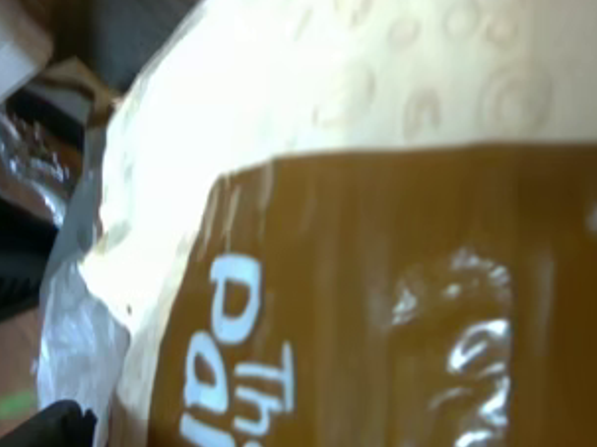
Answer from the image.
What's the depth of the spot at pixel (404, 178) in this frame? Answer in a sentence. In camera coordinates, the spot at pixel (404, 178) has a depth of 2.9 inches.
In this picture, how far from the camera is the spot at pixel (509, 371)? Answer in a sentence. Seen from the camera, the spot at pixel (509, 371) lies at a depth of 2.5 inches.
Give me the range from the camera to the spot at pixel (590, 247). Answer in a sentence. The distance between the lens and the spot at pixel (590, 247) is 2.5 inches.
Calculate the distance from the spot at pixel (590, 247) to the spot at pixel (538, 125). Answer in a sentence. distance from the spot at pixel (590, 247) to the spot at pixel (538, 125) is roughly 0.6 inches
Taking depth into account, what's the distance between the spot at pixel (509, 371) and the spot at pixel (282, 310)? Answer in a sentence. The estimated distance from the spot at pixel (282, 310) to the spot at pixel (509, 371) is 1.1 inches.
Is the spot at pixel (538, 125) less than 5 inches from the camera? yep
